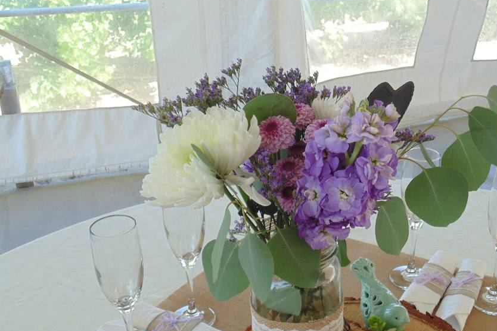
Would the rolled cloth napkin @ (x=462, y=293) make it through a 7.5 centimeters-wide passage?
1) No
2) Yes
2
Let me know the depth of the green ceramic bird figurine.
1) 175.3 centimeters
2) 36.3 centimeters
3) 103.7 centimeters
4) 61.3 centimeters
3
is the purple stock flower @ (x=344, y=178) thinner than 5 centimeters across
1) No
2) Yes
1
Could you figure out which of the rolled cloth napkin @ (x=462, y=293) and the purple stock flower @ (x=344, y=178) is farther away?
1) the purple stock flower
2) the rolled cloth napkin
2
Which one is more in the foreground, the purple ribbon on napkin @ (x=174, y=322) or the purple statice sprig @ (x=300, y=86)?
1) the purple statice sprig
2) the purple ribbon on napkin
1
